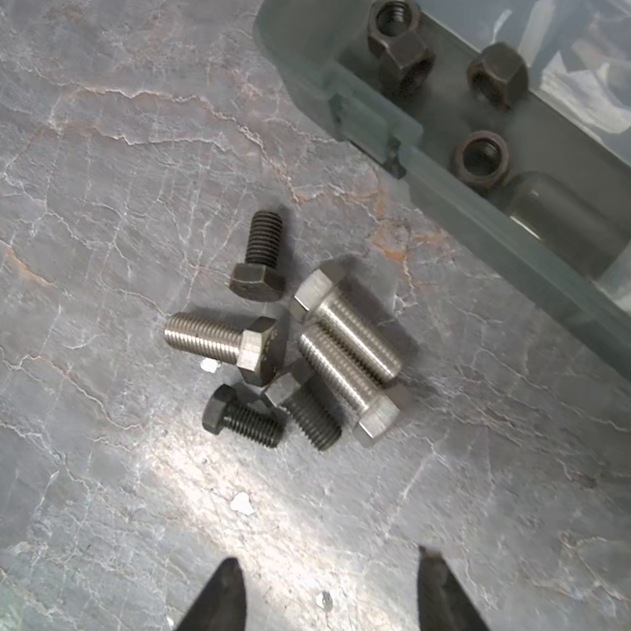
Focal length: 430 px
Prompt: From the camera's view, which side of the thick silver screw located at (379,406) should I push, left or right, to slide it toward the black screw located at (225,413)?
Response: right

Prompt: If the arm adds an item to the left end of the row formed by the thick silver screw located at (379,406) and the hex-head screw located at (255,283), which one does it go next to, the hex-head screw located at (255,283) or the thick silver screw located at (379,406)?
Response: the hex-head screw

